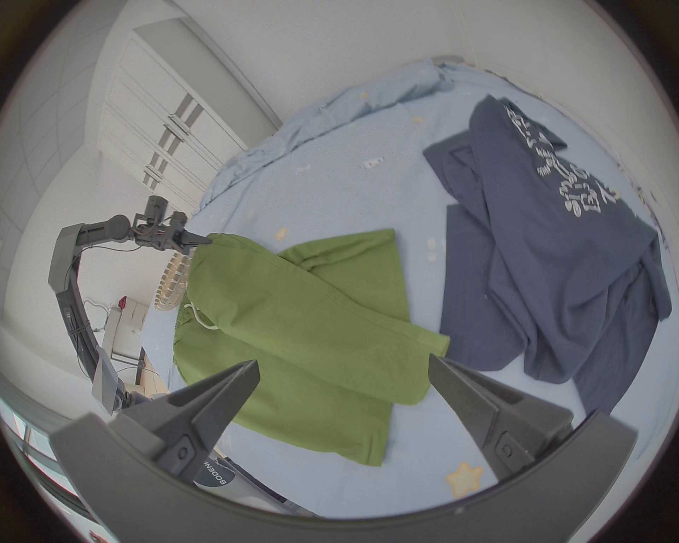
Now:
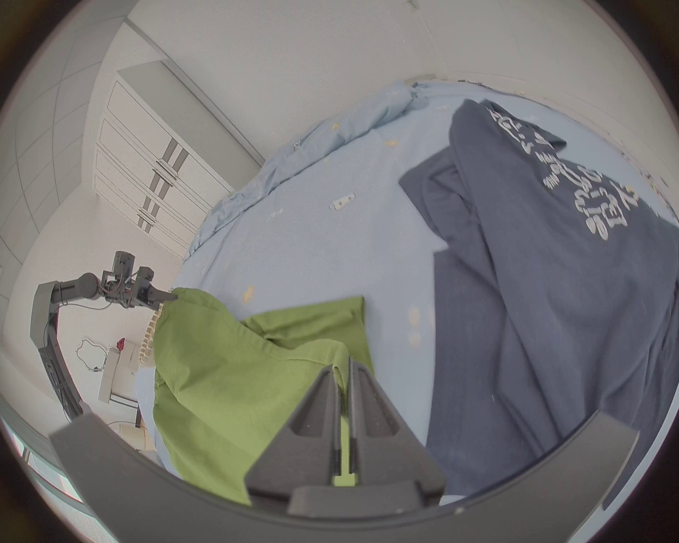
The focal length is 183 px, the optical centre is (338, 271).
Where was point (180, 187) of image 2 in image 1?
[192, 143]
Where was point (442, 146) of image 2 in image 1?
[463, 129]
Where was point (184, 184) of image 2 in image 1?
[195, 140]
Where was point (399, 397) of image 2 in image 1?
[421, 296]
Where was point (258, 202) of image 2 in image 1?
[280, 158]
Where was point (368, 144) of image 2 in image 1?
[395, 117]
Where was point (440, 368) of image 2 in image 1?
[450, 276]
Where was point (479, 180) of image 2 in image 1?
[486, 159]
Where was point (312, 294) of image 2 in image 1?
[349, 230]
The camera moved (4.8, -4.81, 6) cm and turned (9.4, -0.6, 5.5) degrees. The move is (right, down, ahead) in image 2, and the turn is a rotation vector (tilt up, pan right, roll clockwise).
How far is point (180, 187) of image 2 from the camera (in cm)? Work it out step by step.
In image 1: (192, 143)
Lens distortion: too large to triangulate
Estimated depth: about 115.9 cm
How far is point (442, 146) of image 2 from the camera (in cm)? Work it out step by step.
In image 1: (463, 129)
Lens distortion: too large to triangulate
Estimated depth: about 25.2 cm
